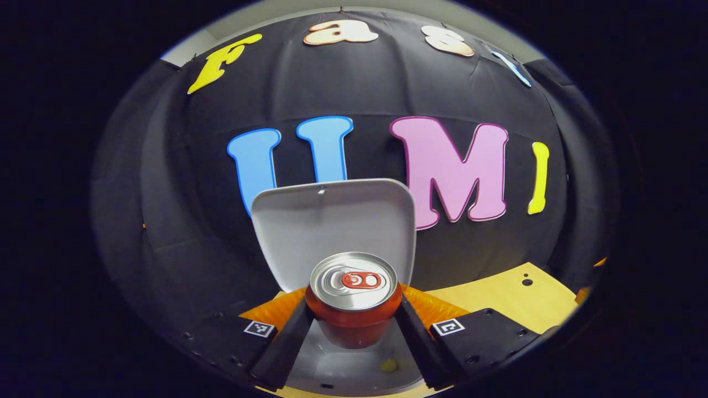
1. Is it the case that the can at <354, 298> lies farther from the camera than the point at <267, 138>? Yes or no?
No.
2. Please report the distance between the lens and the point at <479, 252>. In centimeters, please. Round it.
Looks like 46 centimeters.
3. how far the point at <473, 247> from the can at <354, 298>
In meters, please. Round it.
0.53 meters or so.
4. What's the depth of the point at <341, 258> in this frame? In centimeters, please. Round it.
12 centimeters from the camera.
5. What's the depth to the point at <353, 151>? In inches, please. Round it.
The point at <353, 151> sits about 15 inches away.
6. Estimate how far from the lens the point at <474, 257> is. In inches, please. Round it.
Depth: 18 inches.
